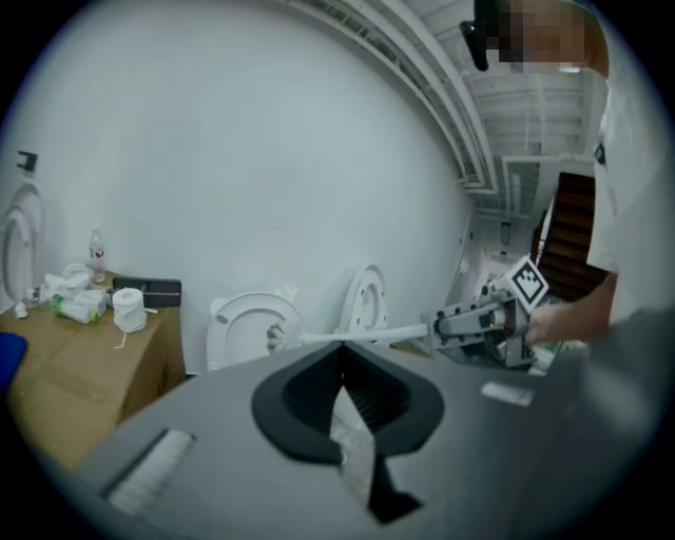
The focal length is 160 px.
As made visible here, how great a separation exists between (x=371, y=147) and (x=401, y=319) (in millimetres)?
1671

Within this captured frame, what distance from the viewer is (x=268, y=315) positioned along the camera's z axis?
0.544 metres

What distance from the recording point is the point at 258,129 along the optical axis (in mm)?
588

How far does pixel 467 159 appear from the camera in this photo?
1523 millimetres

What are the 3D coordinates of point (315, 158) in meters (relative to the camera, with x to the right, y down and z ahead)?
(-0.126, -0.596, 0.781)

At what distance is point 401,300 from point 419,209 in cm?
92.7

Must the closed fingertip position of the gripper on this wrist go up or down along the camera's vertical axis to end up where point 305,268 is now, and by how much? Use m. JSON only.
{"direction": "up", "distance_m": 0.038}

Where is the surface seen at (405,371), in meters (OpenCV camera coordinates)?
(0.033, 0.052, 0.066)

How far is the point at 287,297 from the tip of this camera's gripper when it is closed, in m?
0.560

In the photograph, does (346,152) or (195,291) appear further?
(346,152)

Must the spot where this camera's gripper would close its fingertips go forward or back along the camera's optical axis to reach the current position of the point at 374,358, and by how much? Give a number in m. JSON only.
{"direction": "back", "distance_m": 0.028}

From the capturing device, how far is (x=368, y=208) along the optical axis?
105.6 centimetres

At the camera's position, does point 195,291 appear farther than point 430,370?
Yes

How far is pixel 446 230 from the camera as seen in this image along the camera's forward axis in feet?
6.107

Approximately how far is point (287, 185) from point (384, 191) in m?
0.719

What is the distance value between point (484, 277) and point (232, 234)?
6.525 metres

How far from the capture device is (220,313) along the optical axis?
44.2 centimetres

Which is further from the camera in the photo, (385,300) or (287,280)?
(385,300)

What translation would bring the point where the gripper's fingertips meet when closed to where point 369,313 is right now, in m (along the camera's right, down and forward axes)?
(0.221, 0.301, 1.022)

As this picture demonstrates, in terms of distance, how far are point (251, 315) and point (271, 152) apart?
75.7cm

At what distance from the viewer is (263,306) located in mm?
520

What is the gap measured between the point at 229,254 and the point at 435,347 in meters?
0.834

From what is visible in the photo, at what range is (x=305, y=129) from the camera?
0.704 m

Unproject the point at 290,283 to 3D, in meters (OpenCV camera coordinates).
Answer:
(-0.273, 0.099, 0.877)

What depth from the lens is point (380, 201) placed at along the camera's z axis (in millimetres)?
1102

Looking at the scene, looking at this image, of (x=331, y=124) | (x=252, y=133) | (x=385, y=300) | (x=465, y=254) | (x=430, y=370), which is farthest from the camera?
(x=465, y=254)

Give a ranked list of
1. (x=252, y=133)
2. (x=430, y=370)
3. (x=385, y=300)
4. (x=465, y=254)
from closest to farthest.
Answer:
1. (x=430, y=370)
2. (x=252, y=133)
3. (x=385, y=300)
4. (x=465, y=254)
